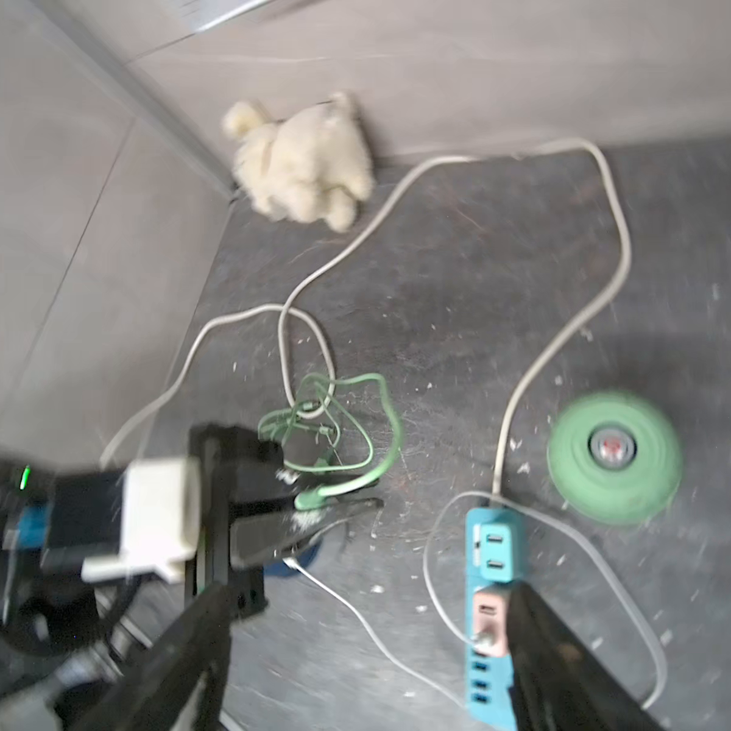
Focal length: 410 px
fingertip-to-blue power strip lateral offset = right by 3.9 in
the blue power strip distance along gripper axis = 7.4 in
